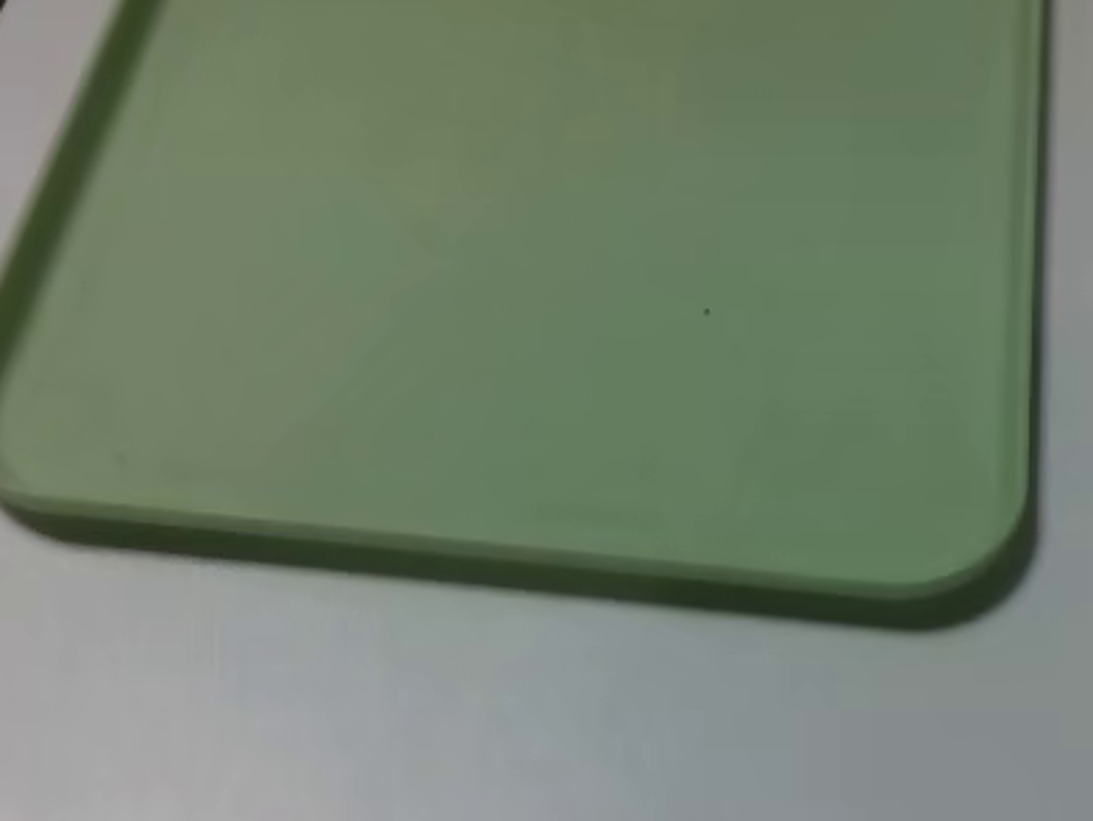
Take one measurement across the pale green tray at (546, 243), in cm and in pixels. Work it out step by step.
Real span: about 26.6 cm
Edges: (21, 235), (1038, 269)
Apparent span = sqrt((1038 - 21)^2 + (269 - 235)^2) = 1018 px
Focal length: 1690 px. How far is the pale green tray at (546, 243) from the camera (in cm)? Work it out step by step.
Depth = focal length * real span / apparent span = 1690 * 26.6 / 1018 = 44.2 cm
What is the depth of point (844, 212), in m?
0.46
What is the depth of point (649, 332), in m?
0.44
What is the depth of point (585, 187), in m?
0.46
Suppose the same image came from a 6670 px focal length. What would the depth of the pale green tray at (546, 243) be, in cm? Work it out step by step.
Depth = focal length * real span / apparent span = 6670 * 26.6 / 1018 = 174.3 cm
